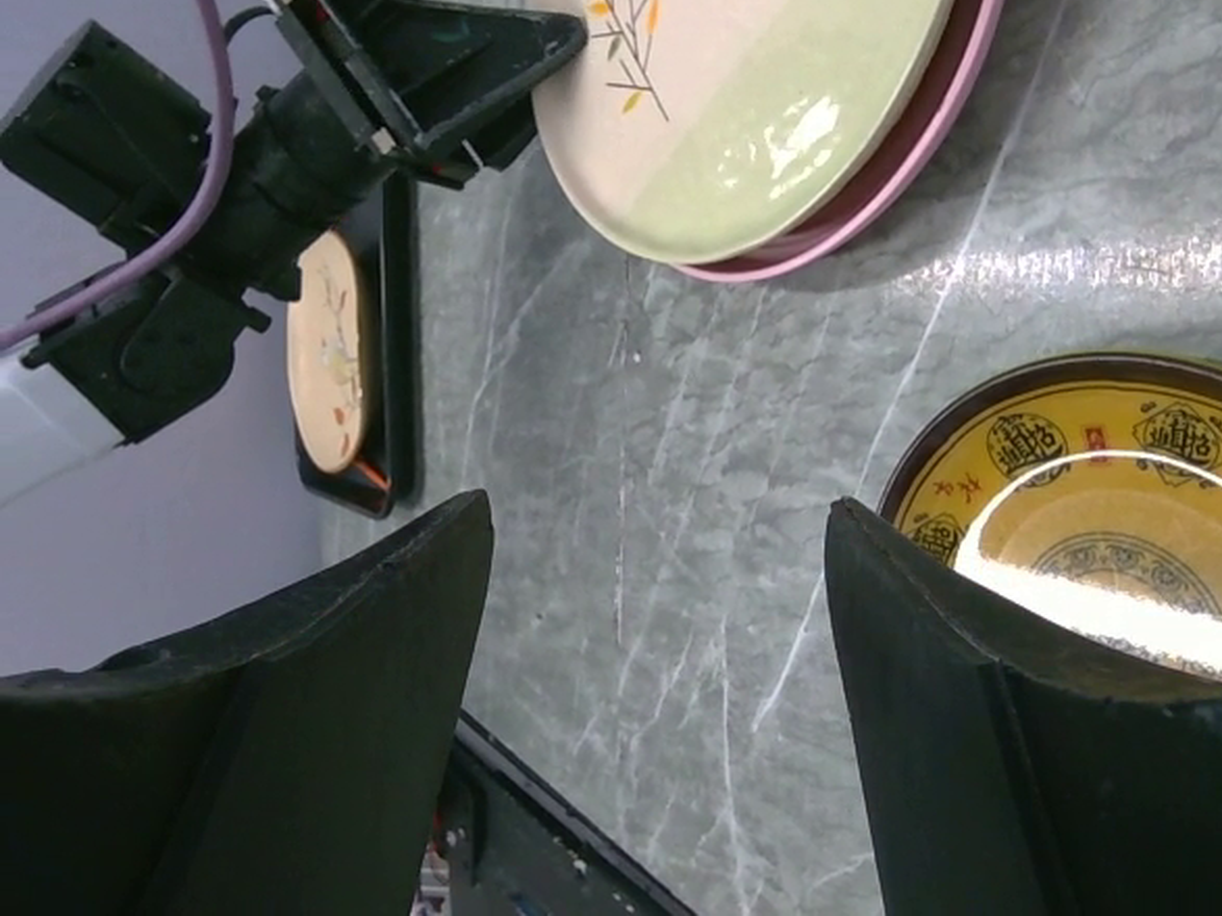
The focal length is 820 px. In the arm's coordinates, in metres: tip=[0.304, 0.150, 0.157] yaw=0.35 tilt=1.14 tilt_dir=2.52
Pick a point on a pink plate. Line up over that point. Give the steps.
Pink plate: pixel (931, 136)
Where the gripper would land: (1032, 467)
Gap right in the picture ~ -0.019 m
Gap up in the picture ~ 0.094 m
Picture right, in the arm's axes = (cos(yaw), sin(yaw)) = (cos(0.35), sin(0.35)) = (0.939, 0.343)
Picture up, in the arm's axes = (-sin(yaw), cos(yaw)) = (-0.343, 0.939)
Move = gap right * picture right + gap up * picture up = -0.019 * (0.939, 0.343) + 0.094 * (-0.343, 0.939) = (-0.050, 0.082) m
Target = tip + move = (0.304, 0.150) + (-0.050, 0.082) = (0.254, 0.232) m
Length of the move = sqrt((-0.050)**2 + 0.082**2) = 0.096 m
Lined up before moving (within 0.02 m)? 0.096 >= 0.02, so no
